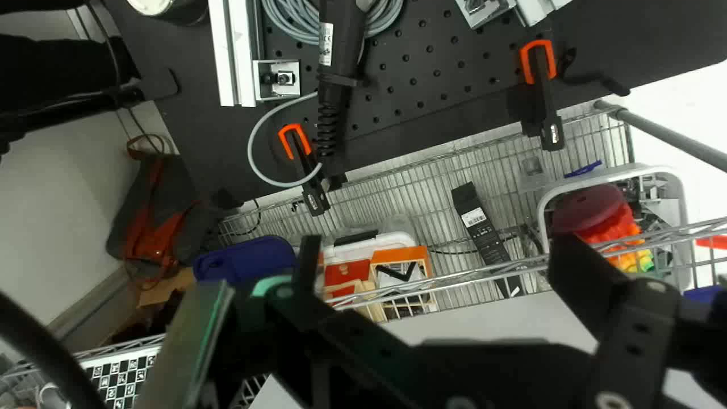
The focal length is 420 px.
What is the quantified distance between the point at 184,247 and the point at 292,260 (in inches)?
14.47

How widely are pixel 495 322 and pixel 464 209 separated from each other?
51.0cm

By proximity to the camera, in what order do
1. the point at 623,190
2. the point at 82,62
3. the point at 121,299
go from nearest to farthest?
the point at 82,62 < the point at 623,190 < the point at 121,299

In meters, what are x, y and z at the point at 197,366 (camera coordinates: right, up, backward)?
(-0.035, -0.033, -0.087)

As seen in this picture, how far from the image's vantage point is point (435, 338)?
1.967 ft

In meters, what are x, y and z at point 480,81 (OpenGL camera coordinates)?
(0.127, 0.138, -0.461)

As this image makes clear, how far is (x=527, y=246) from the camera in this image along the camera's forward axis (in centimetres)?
116.7

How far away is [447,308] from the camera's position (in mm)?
635

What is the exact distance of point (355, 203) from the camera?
1.215 metres

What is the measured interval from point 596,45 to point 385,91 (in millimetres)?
225

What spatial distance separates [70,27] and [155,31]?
95.7 cm

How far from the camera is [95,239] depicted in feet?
3.941

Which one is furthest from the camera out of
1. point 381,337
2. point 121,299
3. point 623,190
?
point 121,299

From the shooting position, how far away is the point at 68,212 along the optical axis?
45.03 inches

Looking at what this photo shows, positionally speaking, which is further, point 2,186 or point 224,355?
point 2,186

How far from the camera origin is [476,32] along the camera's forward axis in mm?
444

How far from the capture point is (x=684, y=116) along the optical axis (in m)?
1.014

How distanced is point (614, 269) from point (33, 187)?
1.318 meters

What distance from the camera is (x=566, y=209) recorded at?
1023mm

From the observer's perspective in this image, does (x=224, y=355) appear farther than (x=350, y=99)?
No

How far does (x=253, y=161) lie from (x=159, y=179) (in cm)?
95.2

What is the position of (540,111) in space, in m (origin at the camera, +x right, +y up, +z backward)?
(0.184, 0.100, -0.441)

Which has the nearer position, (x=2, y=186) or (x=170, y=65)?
(x=170, y=65)
